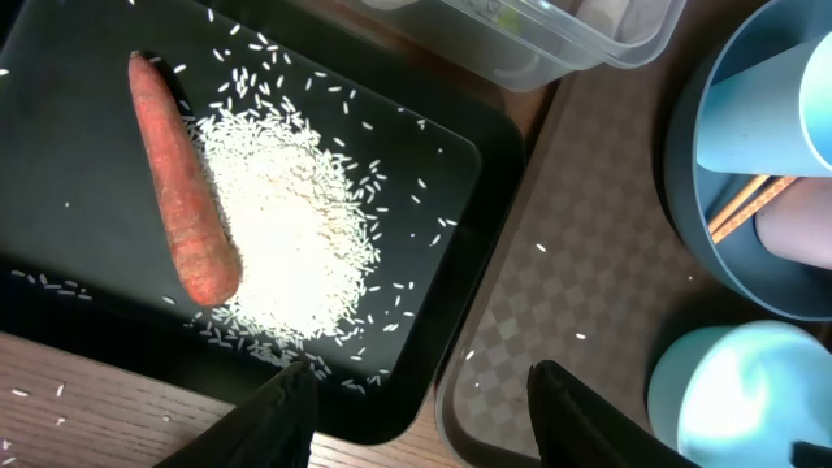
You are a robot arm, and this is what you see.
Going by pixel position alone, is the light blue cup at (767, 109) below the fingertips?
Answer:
No
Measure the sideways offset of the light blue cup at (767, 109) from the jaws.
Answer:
Right: 7.0 inches
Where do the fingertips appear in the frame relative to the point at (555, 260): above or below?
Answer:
Below
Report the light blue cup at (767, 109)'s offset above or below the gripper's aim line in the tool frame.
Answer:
Up: 1.4 inches
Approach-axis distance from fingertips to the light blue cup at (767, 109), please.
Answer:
5.9 inches
